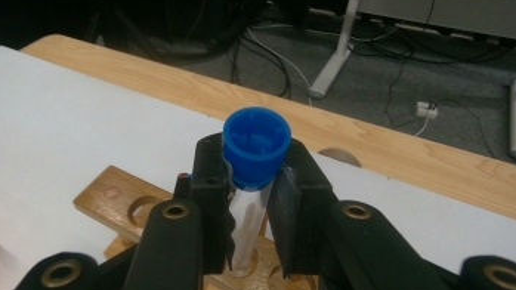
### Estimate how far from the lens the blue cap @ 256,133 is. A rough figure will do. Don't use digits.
three inches

